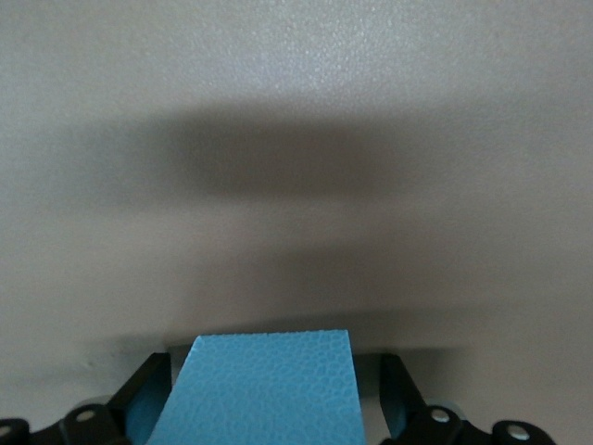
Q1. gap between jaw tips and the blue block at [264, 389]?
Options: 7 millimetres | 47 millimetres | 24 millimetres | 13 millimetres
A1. 47 millimetres

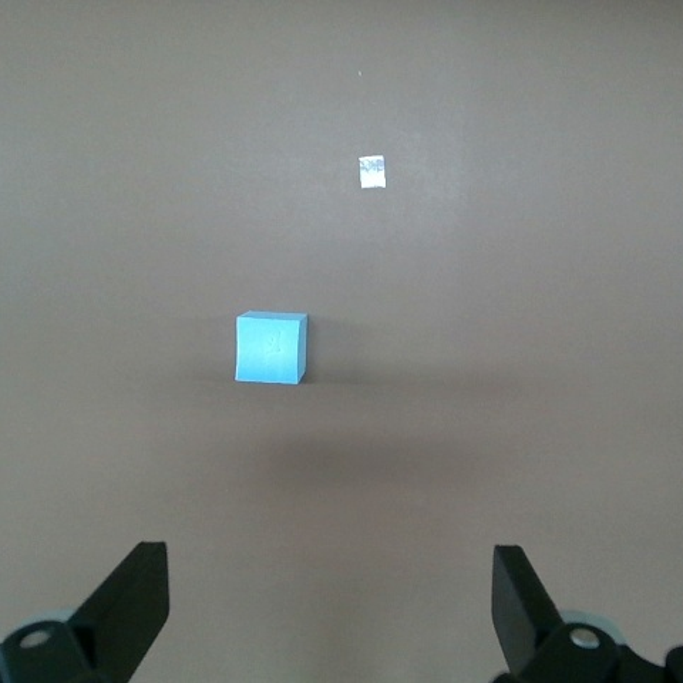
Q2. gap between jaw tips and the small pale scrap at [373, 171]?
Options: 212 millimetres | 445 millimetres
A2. 445 millimetres

